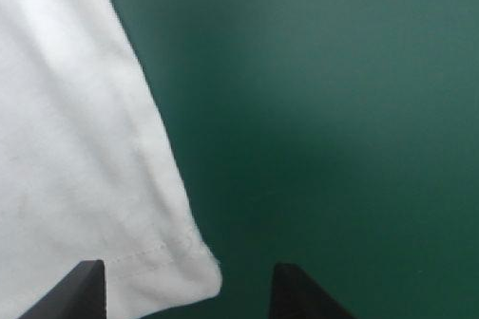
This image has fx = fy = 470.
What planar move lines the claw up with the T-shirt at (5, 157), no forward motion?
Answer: Left 5.7 centimetres, up 2.6 centimetres.
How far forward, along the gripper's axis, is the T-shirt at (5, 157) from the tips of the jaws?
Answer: 3.5 centimetres.
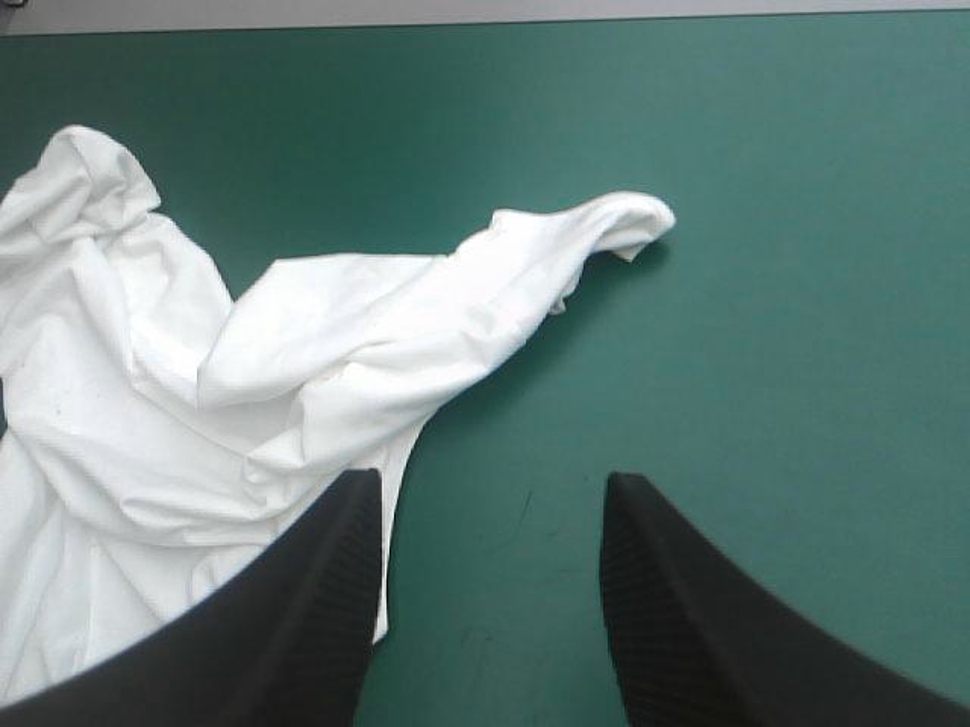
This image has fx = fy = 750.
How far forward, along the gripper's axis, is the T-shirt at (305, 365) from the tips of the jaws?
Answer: 30.8 centimetres.
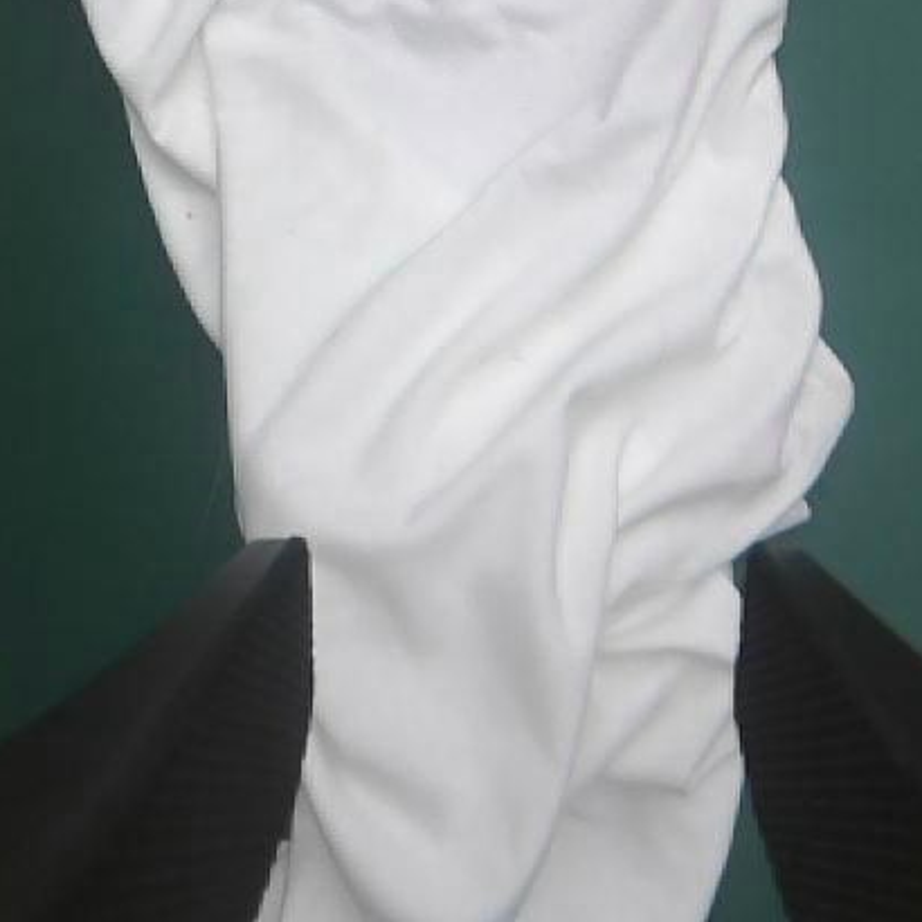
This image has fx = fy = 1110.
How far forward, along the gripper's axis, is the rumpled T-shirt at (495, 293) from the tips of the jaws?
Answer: 22.9 centimetres.
